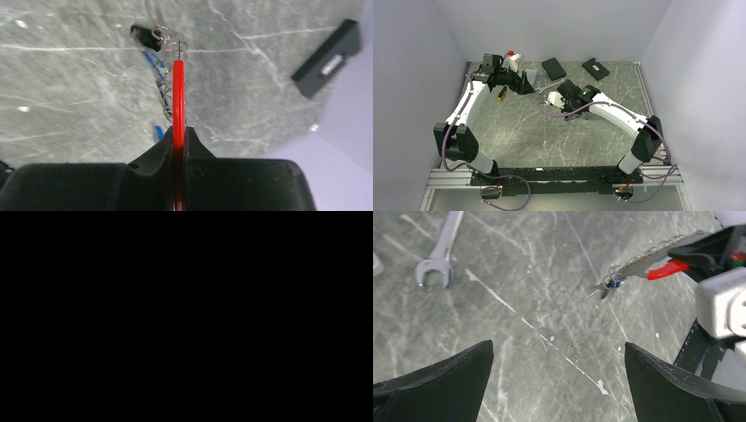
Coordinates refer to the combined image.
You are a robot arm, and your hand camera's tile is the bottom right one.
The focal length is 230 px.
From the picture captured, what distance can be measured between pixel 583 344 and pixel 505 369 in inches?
5.72

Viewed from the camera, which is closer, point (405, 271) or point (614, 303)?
point (405, 271)

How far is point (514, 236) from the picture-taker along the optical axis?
395mm

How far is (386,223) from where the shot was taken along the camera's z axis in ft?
1.067

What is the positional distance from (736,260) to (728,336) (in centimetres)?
6.8

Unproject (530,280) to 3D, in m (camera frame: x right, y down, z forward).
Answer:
(-0.049, -0.061, 0.394)

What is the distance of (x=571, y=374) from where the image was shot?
1.304 feet

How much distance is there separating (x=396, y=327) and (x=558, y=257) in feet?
0.903

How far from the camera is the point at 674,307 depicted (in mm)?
519

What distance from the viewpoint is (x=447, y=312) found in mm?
338

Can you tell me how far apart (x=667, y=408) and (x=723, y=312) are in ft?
0.364

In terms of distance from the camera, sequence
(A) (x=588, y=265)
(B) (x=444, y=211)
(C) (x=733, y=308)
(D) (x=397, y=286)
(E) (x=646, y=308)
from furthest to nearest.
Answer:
1. (E) (x=646, y=308)
2. (A) (x=588, y=265)
3. (B) (x=444, y=211)
4. (D) (x=397, y=286)
5. (C) (x=733, y=308)

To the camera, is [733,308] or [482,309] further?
[482,309]

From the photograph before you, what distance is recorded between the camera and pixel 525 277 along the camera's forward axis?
39.1cm

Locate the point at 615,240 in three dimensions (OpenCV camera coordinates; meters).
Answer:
(0.120, -0.163, 0.480)

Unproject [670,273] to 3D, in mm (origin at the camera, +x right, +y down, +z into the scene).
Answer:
(136, -53, 272)

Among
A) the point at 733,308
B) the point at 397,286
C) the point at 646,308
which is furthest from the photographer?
the point at 646,308

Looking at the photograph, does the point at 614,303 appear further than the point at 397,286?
Yes

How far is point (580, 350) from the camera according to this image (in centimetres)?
41.1

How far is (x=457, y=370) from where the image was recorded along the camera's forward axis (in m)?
0.103

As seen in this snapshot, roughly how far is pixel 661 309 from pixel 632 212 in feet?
0.756

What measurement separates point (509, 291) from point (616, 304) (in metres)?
0.215

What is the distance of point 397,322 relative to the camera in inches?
12.33
